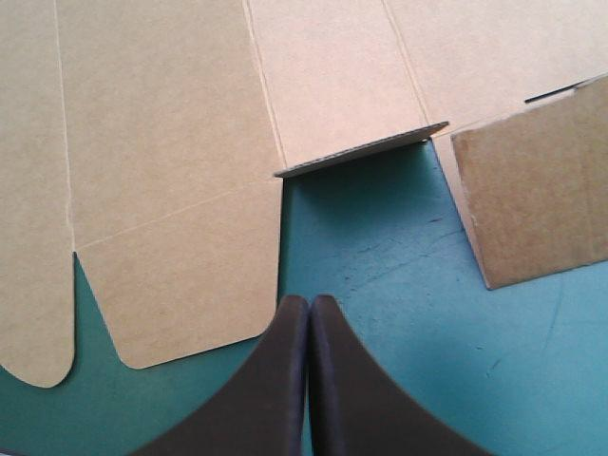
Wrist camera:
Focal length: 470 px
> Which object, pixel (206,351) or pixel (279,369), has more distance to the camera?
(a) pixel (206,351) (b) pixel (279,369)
(a) pixel (206,351)
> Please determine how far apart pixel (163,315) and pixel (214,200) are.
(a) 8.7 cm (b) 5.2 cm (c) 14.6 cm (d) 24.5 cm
(a) 8.7 cm
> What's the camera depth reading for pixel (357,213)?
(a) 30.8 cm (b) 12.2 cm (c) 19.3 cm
(a) 30.8 cm
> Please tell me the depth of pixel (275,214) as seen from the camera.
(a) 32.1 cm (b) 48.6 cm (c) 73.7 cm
(a) 32.1 cm
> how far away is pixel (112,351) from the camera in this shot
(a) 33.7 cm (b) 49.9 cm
(a) 33.7 cm
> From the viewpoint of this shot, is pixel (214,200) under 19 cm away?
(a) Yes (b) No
(b) No
